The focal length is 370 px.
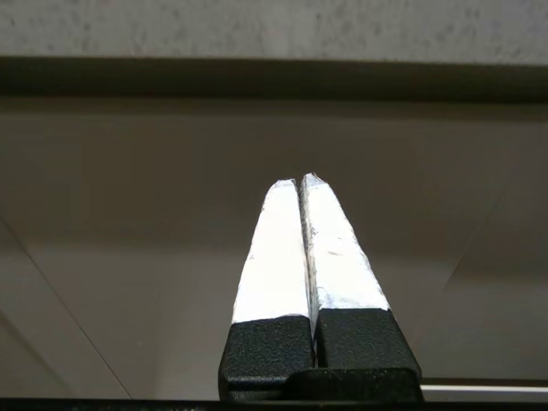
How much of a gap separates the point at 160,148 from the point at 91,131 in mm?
35

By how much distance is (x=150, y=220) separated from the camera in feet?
0.736

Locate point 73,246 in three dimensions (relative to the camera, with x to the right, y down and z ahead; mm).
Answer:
(-133, 28, 243)

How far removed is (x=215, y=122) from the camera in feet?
0.603

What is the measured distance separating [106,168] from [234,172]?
69 mm

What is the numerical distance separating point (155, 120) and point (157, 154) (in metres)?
0.017

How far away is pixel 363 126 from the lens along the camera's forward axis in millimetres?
185

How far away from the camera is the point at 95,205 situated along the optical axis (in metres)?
0.217

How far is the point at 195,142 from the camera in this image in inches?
7.34

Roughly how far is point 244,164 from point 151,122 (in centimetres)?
5.1

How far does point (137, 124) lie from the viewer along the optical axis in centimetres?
18.2

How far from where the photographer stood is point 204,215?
0.724 ft

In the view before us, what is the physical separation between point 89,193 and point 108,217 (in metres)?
0.020

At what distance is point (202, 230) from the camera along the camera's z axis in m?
0.231

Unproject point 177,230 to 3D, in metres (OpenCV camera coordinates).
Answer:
(-0.061, 0.016, 0.231)

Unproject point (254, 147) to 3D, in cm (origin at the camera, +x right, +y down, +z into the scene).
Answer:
(-1.0, -2.9, 18.8)

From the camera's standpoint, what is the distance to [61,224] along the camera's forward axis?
0.229 m
